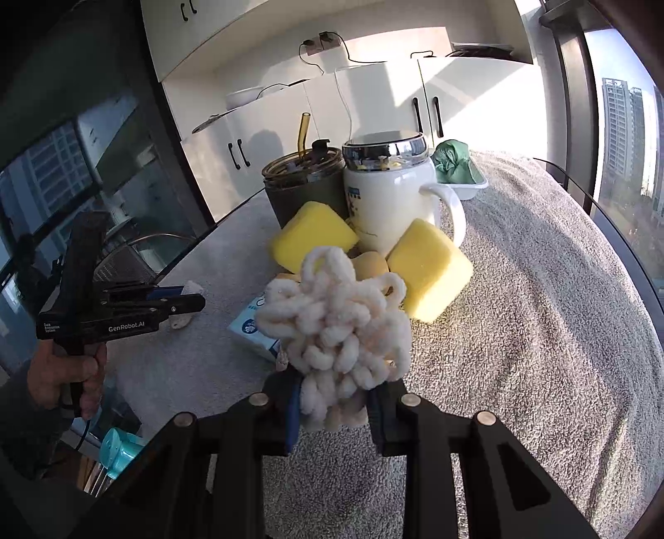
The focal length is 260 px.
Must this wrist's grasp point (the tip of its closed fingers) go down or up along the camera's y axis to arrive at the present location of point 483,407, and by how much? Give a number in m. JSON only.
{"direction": "down", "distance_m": 0.036}

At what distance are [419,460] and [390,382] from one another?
0.118 feet

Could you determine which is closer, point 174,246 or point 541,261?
point 541,261

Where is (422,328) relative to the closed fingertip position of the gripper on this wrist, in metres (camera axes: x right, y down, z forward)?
(0.066, -0.006, 0.052)

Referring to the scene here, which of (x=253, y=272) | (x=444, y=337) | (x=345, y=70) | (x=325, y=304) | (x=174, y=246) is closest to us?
(x=325, y=304)

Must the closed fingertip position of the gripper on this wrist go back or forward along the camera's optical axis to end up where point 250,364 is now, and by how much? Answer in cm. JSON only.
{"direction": "forward", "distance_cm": 6.5}

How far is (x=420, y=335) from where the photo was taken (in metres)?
0.18

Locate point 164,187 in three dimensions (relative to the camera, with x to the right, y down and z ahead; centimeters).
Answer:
(-96.3, -57.7, 113.7)

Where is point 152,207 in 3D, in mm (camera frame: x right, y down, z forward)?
(-1278, -570, 1399)

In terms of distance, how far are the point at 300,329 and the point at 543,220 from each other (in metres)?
0.34

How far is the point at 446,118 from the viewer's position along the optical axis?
570 millimetres

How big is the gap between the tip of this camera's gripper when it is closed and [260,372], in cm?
8.6

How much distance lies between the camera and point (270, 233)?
1.227 ft

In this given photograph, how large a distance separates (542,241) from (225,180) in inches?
48.11

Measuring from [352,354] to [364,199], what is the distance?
0.496 feet

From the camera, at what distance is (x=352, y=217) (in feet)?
0.75

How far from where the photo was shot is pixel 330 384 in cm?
8.8

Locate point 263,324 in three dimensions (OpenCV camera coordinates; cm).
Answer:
(-2.7, 1.4, 9.6)

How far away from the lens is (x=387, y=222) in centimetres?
20.2

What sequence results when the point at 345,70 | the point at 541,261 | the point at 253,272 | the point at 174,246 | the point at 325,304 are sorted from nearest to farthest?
the point at 325,304
the point at 541,261
the point at 253,272
the point at 345,70
the point at 174,246

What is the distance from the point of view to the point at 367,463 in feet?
0.39

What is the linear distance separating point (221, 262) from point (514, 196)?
455 millimetres

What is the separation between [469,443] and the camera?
0.06 meters

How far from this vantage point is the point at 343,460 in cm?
12.3

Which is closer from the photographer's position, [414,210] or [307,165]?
[414,210]

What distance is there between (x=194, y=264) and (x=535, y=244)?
1.574 ft

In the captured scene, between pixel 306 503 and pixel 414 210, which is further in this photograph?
pixel 414 210
